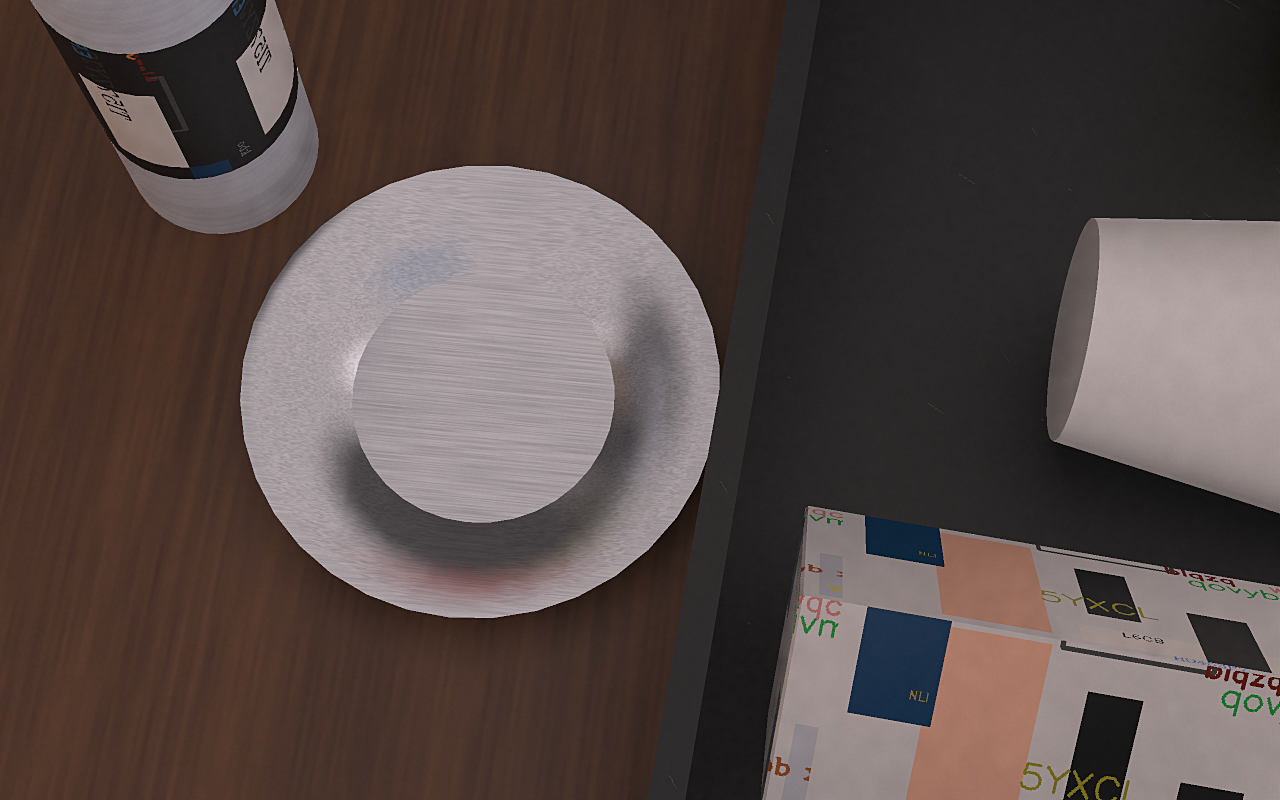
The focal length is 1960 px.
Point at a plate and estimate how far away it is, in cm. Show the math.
Location: (480, 391)
Edges: (439, 614), (517, 168)
Span in pixels = √((517 − 439)² + (614 − 168)²) = 453 px
Real span ≈ 14.1 cm
Depth = focal length × real span ÷ span in pixels = 1960 × 14.1 ÷ 453 = 61.0 cm
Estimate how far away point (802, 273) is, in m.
0.61
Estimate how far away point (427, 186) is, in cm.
60.2
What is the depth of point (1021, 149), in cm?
62.0
